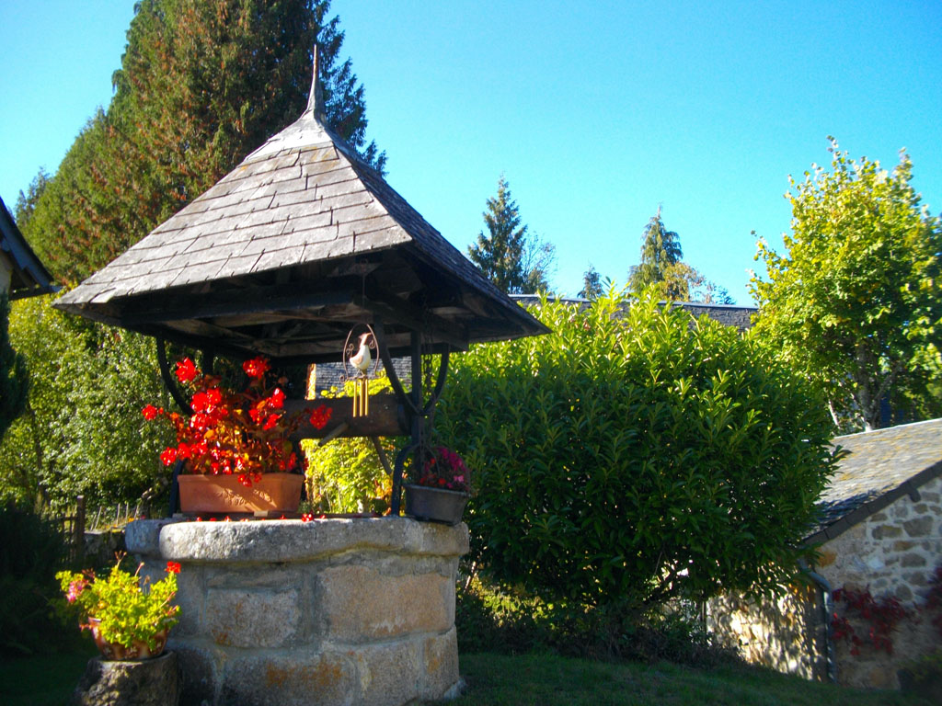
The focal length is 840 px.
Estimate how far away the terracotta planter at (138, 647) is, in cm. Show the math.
Edge pixels: (86, 627), (168, 639)
Real size ≈ 30.4 cm
Size in pixels = sqrt((168 - 86)^2 + (639 - 627)^2) = 83 px
Depth = focal length * real size / size in pixels = 840 * 30.4 / 83 = 307.7 cm
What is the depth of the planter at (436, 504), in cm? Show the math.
Edge pixels: (404, 491), (468, 500)
Real size ≈ 28.1 cm
Size in pixels = sqrt((468 - 404)^2 + (500 - 491)^2) = 65 px
Depth = focal length * real size / size in pixels = 840 * 28.1 / 65 = 363.1 cm
